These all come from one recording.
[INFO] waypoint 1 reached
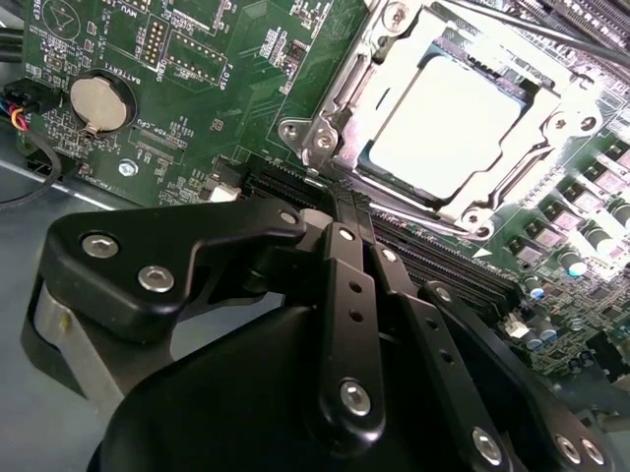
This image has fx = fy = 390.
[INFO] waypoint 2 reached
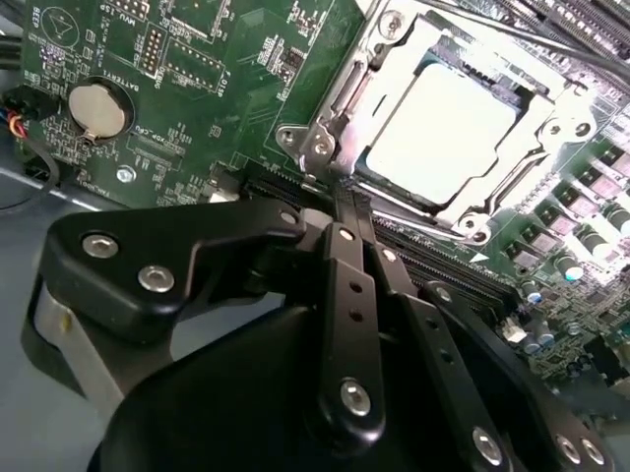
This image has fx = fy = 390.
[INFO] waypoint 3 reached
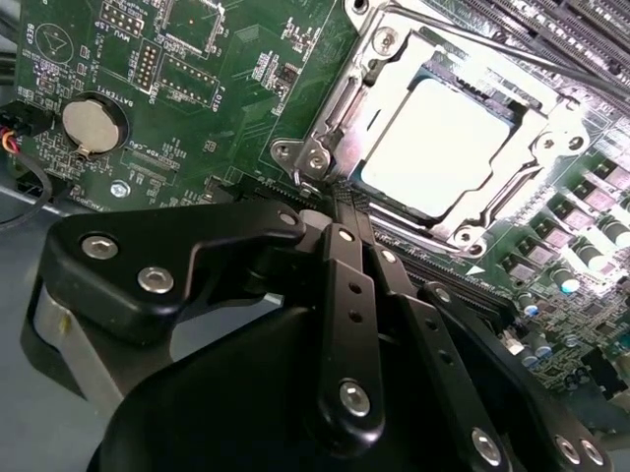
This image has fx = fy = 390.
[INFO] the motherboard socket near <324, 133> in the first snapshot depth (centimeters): 14.2
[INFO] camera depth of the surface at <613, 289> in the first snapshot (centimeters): 18.7
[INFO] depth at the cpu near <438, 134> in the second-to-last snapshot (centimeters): 13.8
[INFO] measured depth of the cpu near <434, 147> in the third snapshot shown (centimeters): 13.8
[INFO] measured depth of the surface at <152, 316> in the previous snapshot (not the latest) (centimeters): 6.7
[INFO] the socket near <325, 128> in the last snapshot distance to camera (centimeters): 13.8
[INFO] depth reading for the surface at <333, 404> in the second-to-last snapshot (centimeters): 6.1
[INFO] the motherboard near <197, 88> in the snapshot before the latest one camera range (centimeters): 14.0
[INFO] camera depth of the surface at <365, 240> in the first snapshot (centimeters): 12.5
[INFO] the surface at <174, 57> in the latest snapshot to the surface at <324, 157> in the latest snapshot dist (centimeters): 6.2
